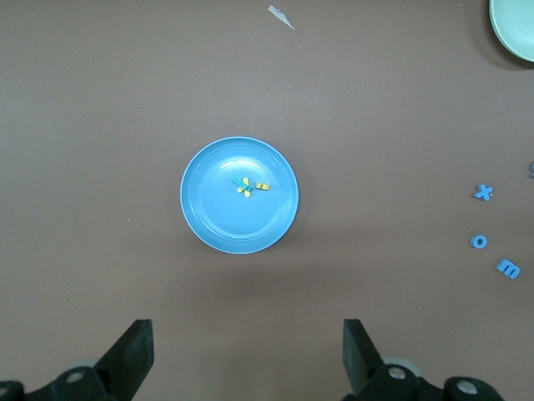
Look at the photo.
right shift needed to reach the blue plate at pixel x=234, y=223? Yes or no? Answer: No.
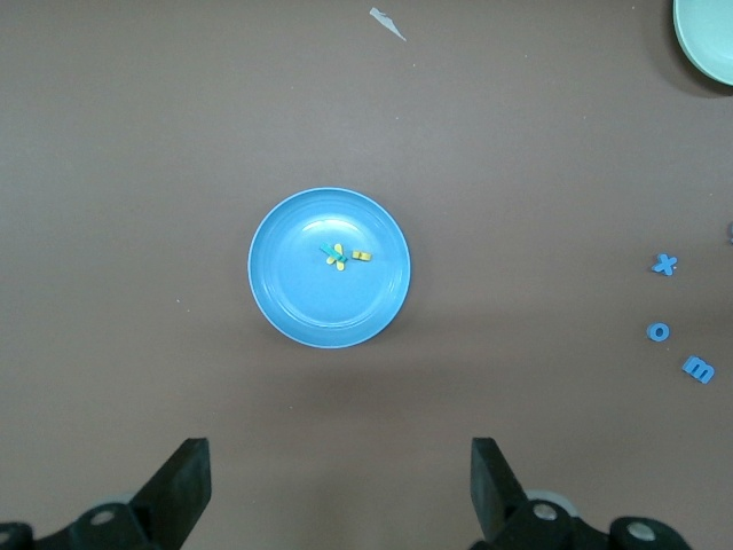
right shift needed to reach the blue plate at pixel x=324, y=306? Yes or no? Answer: No.
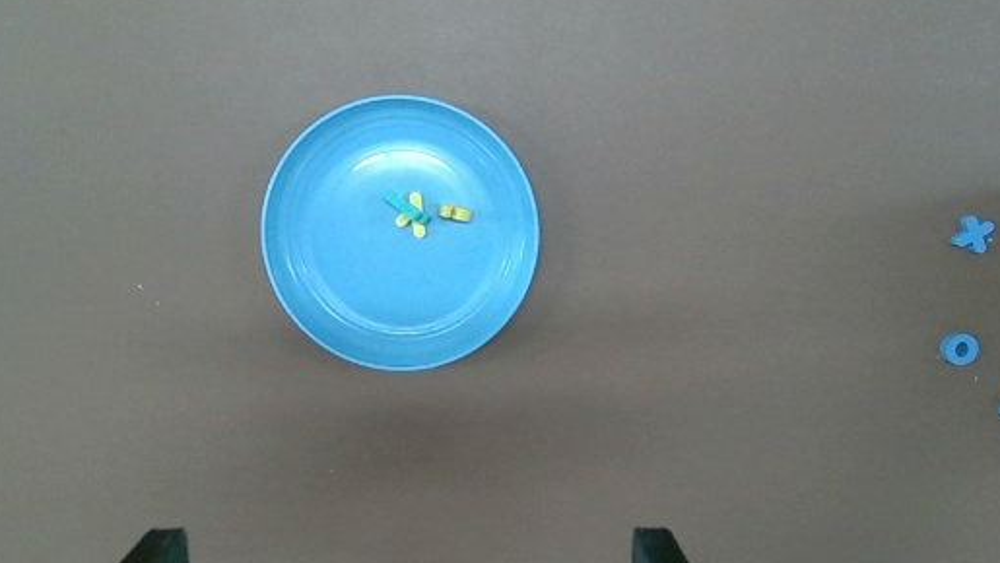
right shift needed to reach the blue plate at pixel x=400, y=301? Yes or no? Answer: No.
